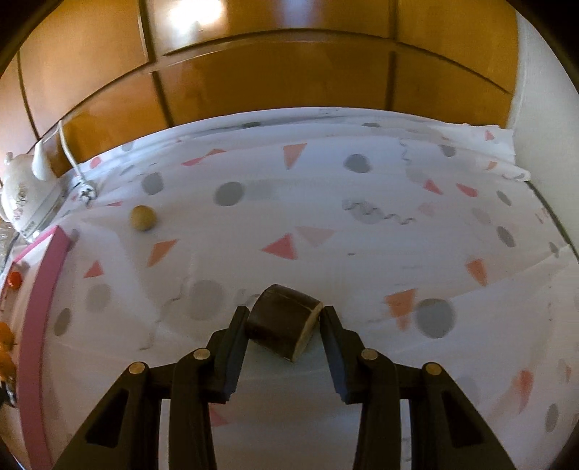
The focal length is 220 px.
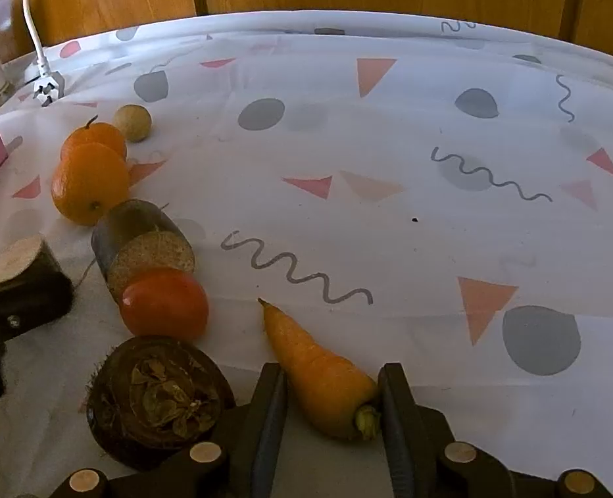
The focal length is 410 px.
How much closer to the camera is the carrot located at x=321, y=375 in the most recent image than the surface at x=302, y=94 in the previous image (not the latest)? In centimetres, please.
18.1 centimeters.
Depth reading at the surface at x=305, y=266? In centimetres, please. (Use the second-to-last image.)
15.3 centimeters.
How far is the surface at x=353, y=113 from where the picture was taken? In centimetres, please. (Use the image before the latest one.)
29.5 centimeters.
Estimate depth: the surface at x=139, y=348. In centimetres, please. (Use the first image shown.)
11.6 centimeters.
